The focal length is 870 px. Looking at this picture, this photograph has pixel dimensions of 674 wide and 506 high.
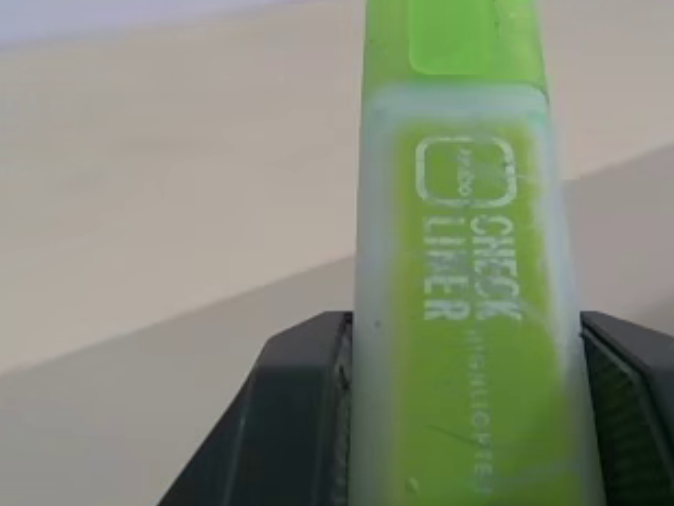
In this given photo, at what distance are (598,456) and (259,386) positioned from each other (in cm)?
3.2

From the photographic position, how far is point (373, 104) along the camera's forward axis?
0.351 ft

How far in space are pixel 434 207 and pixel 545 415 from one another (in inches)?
1.08

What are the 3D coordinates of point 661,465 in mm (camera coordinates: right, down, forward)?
(25, 16, 64)

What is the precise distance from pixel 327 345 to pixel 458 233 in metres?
0.020

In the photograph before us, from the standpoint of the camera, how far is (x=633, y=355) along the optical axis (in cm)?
7.6

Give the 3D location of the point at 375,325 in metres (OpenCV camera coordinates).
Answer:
(0.004, 0.007, 0.088)

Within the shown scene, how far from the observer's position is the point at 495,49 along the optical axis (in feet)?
0.360

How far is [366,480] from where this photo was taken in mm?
78

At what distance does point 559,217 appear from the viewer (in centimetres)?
9.5

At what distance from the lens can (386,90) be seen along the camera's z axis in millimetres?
107

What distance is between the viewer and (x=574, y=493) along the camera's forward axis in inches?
2.92

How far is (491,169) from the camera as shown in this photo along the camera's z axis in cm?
9.8

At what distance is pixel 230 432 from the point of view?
2.81 inches

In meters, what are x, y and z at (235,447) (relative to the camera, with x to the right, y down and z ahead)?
(-0.008, 0.016, 0.069)
